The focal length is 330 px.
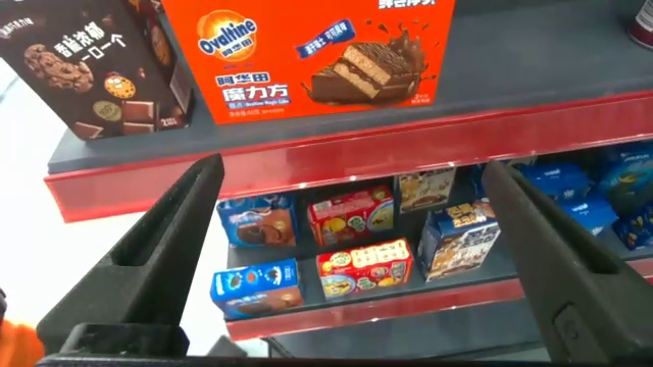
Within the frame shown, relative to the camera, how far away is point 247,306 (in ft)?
1.86

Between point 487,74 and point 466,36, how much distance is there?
2.67 inches

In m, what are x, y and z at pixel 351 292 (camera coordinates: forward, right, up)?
(0.602, 0.042, -0.187)

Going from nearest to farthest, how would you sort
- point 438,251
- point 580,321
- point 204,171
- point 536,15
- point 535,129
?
point 580,321
point 204,171
point 535,129
point 536,15
point 438,251

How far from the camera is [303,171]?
0.907 ft

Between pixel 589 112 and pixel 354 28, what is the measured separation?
0.20 m

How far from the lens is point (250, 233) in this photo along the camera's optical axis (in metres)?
0.66

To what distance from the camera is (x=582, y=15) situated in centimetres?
33.9

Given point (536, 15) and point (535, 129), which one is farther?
point (536, 15)

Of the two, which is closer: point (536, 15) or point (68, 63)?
point (68, 63)

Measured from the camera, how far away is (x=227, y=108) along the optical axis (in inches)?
10.55

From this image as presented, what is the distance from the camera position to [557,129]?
27.3 centimetres

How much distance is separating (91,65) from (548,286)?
0.934ft

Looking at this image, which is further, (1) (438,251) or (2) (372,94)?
(1) (438,251)

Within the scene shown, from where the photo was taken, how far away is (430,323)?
3.089 feet

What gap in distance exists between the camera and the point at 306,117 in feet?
0.90

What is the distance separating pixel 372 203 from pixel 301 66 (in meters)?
0.42

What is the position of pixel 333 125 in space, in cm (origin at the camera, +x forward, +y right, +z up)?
(26.8, 0.4, 5.0)

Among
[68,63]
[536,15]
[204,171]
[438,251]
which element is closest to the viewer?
[204,171]

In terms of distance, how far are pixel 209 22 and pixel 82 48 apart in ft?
0.29

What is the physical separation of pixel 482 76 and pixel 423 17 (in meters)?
0.10

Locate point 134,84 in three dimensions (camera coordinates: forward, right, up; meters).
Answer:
(0.244, -0.143, 0.077)

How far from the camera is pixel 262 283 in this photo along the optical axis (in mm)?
540
